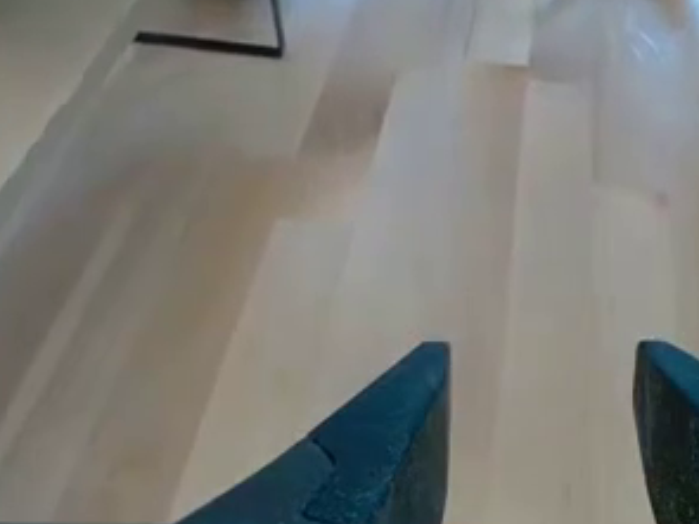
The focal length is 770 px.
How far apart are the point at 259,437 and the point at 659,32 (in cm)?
43.1

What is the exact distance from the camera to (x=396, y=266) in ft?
1.43

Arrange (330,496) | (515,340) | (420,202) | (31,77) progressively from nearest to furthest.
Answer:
(330,496) → (31,77) → (515,340) → (420,202)

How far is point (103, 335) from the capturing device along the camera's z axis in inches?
16.58

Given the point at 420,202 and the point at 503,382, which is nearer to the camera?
the point at 503,382

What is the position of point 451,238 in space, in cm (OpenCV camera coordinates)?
(6.1, -1.4, 44.8)

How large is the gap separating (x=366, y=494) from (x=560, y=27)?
0.57m

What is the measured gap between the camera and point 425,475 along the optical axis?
3.22 inches

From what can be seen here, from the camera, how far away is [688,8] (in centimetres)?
58.3

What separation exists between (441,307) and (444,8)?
28.8cm

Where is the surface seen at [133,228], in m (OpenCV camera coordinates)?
(-0.122, -0.020, 0.467)

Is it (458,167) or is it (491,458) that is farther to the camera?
(458,167)

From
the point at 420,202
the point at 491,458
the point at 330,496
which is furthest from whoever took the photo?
the point at 420,202

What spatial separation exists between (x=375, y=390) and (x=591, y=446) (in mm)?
303

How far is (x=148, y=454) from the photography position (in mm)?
377

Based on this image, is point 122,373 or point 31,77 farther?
point 122,373

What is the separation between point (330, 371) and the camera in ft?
1.30

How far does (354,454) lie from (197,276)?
0.38m

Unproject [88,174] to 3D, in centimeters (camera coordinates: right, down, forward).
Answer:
(-15.7, -5.4, 49.8)

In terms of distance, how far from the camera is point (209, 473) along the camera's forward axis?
36.8 centimetres

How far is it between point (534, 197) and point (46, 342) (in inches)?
11.09

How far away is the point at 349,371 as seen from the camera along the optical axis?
0.40 metres

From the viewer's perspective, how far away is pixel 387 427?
77mm
